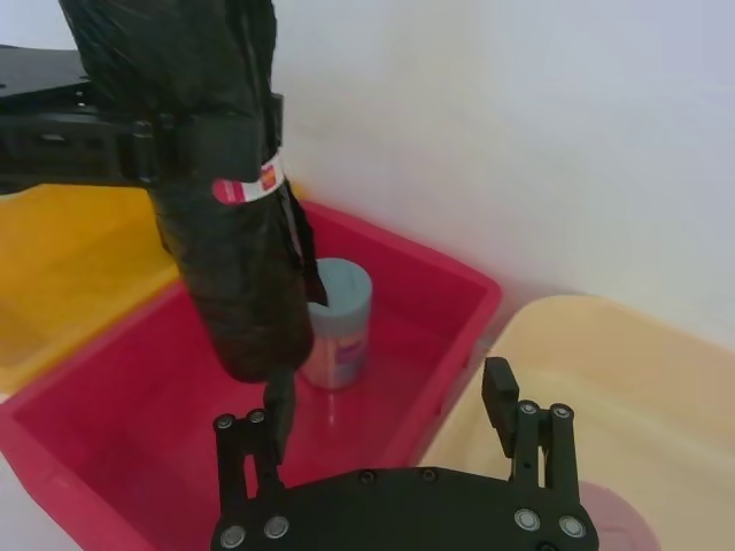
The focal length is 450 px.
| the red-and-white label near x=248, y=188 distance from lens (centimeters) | 14.7 |
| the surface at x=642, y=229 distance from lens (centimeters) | 25.1 |
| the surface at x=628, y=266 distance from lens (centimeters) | 26.7 |
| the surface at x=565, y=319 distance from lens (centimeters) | 29.2 |
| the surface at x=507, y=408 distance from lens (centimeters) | 15.1 |
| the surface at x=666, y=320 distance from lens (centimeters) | 27.2 |
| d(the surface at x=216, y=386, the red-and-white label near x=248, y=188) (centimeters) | 19.8 |
